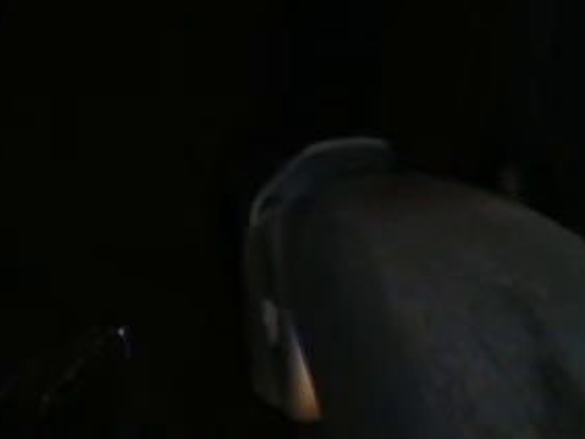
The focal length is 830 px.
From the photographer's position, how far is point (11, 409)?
0.286ft

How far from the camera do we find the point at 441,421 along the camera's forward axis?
0.13 meters

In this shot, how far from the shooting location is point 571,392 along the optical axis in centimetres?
12.0

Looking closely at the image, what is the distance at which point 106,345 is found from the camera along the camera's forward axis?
10.4 centimetres
